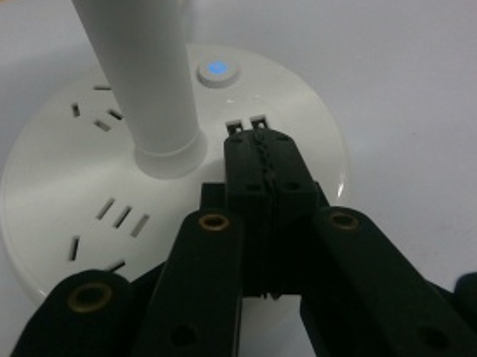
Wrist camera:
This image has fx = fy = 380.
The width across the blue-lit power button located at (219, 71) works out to 0.6 inches.
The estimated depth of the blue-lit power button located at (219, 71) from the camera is 5.7 inches.
